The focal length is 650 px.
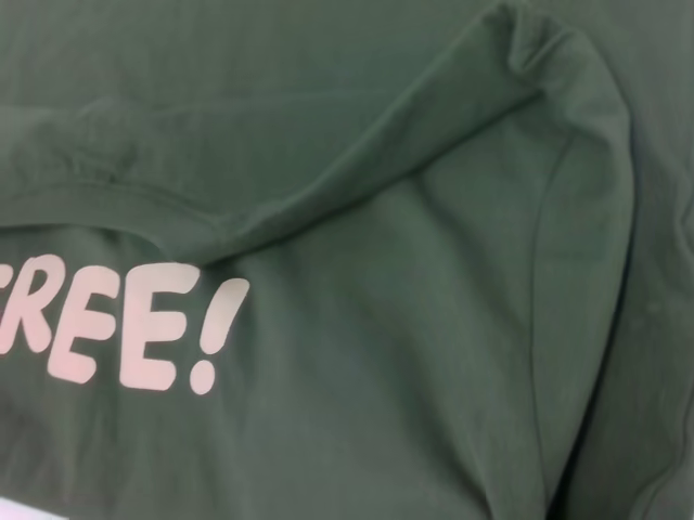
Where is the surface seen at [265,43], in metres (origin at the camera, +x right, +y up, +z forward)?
(-0.045, 0.110, 0.334)

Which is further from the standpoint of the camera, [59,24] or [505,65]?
[59,24]

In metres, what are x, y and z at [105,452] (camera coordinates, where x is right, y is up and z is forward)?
(-0.104, -0.080, 0.278)

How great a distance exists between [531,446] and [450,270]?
0.068 metres

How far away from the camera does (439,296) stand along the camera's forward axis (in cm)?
24.1

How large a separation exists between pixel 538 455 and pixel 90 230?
0.775ft

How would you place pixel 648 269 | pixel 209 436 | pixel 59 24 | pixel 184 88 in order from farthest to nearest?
pixel 59 24, pixel 184 88, pixel 209 436, pixel 648 269

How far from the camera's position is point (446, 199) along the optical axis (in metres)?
0.258

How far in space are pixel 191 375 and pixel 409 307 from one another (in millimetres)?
97

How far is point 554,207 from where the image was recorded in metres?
0.239

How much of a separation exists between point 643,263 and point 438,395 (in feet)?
0.267

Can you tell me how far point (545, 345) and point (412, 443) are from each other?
5.6 centimetres

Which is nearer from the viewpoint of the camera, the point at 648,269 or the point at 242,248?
the point at 648,269

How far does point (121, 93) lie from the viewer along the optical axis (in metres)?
0.361

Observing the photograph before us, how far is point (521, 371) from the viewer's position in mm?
220

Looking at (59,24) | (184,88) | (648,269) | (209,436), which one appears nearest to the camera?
(648,269)

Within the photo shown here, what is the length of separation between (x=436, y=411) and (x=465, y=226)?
70mm

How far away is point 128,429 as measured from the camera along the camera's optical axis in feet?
0.908

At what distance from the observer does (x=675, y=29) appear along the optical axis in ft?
0.818

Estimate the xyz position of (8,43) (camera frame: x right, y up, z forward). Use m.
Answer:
(-0.219, 0.139, 0.421)

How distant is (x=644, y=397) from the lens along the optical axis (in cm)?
20.6

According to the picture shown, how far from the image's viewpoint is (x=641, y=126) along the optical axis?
0.239 meters

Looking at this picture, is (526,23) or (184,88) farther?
(184,88)
